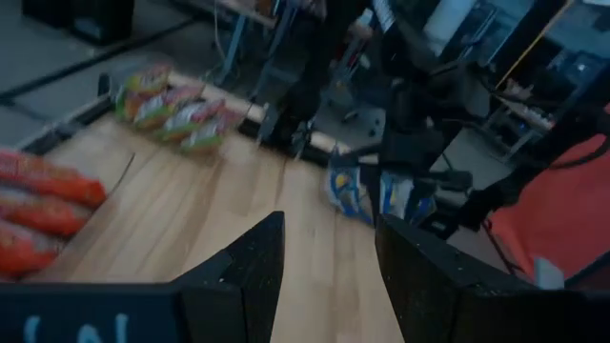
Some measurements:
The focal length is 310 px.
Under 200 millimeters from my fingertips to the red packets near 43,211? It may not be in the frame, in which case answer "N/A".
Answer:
No.
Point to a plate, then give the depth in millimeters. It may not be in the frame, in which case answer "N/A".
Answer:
N/A
